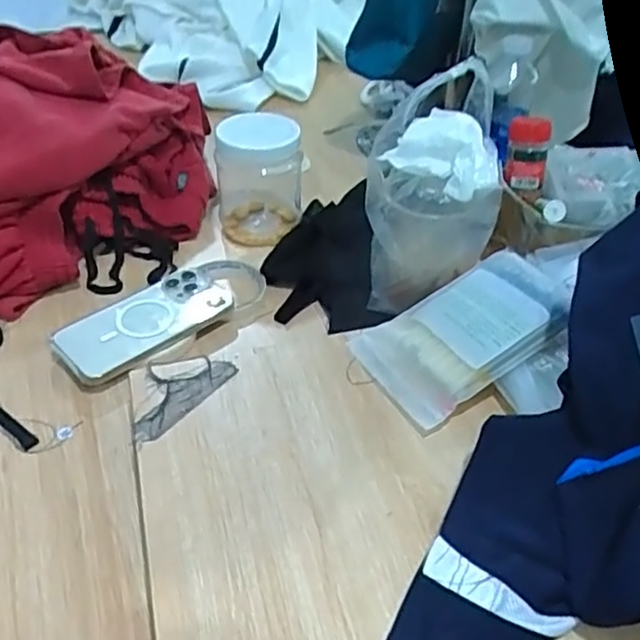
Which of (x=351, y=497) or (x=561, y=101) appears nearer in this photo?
(x=351, y=497)

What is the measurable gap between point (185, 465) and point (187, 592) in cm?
9.1

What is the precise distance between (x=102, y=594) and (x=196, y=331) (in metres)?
0.255

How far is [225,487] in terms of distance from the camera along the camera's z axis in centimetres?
45.5

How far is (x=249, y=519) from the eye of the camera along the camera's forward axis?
0.441 m

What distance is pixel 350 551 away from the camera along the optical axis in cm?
42.3

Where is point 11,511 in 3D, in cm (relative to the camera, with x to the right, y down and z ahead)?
(-23.2, 14.4, 48.9)

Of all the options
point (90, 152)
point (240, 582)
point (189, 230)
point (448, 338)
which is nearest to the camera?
point (240, 582)

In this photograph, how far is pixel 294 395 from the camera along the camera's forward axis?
1.706 feet

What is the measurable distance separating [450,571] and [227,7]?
94.0cm

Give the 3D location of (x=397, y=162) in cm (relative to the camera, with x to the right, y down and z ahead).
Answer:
(6.7, -13.6, 55.9)

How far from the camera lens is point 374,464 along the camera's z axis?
0.479m

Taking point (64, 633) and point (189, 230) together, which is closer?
point (64, 633)

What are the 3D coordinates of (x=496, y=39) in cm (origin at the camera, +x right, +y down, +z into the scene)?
(20.0, -31.7, 73.4)

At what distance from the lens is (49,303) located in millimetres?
652

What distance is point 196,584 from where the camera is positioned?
0.405m

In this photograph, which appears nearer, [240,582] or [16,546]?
[240,582]

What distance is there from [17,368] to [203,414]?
8.09 inches

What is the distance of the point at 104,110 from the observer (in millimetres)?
697

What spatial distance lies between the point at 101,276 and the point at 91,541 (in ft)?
0.998

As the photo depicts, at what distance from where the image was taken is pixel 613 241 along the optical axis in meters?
0.456

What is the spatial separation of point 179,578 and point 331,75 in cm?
92.9

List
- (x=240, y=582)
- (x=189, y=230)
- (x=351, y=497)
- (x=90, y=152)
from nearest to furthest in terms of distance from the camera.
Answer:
(x=240, y=582)
(x=351, y=497)
(x=90, y=152)
(x=189, y=230)
